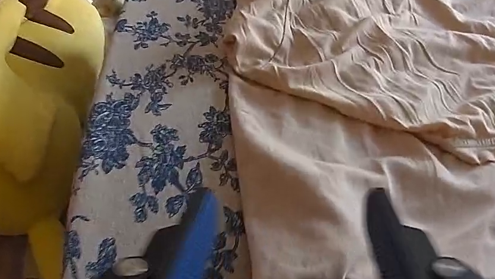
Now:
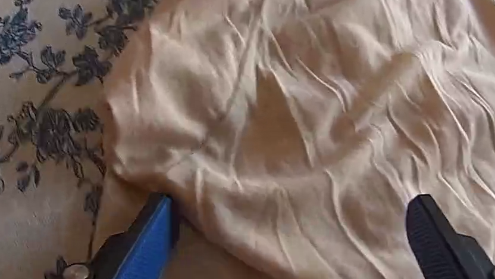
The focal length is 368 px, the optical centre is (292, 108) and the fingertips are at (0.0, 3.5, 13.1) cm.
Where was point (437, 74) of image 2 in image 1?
[385, 27]
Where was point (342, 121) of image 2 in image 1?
[335, 45]
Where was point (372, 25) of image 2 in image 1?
[345, 7]
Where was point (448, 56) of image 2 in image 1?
[393, 20]
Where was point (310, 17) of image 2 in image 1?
[312, 6]
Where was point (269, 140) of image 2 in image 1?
[303, 53]
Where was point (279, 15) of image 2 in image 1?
[297, 6]
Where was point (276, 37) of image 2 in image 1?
[297, 15]
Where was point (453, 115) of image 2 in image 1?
[396, 42]
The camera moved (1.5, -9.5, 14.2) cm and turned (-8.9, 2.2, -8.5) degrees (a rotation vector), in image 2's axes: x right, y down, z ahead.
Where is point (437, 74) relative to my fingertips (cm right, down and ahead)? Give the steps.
Match in image 1: (385, 27)
Lens distortion: small
With the camera's turn undone = (385, 27) rotated by (8.9, -2.2, 8.5) degrees = (390, -20)
Parallax in y = -20 - 74 = -94 px
Pixels from centre = -20 - 108 = -128 px
Depth = (focal length * move down - pixels from centre * move ahead) / parallax = (368 * (-9.5) - (-128) * 14.2) / (-94) = (-3496 - (-1817.6)) / (-94) = -1678.4 / (-94) = 17.9 cm
Right of the camera ≈ 7.5 cm
Down from the camera ≈ -1.7 cm
Offset = (right, down, depth) - fingertips = (7.5, -1.7, 17.9) - (0.0, 3.5, 13.1) = (7.5, -5.2, 4.8) cm
Between the fingers? no
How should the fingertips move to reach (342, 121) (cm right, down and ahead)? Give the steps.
Match in image 1: (335, 45)
Lens distortion: small
With the camera's turn undone = (335, 45) rotated by (8.9, -2.2, 8.5) degrees = (336, -9)
Parallax in y = -9 - 121 = -130 px
Pixels from centre = -9 - 108 = -117 px
Depth = (focal length * move down - pixels from centre * move ahead) / parallax = (368 * (-9.5) - (-117) * 14.2) / (-130) = (-3496 - (-1661.4)) / (-130) = -1834.6 / (-130) = 14.1 cm
Right of the camera = (x - centre x) * depth / focal length = (342 - 292) * 14.1 / 368 = 1.9 cm
Down from the camera = (y - centre y) * depth / focal length = (121 - 108) * 14.1 / 368 = 0.5 cm
Offset = (right, down, depth) - fingertips = (1.9, 0.5, 14.1) - (0.0, 3.5, 13.1) = (1.9, -3.0, 1.0) cm
Between the fingers? no
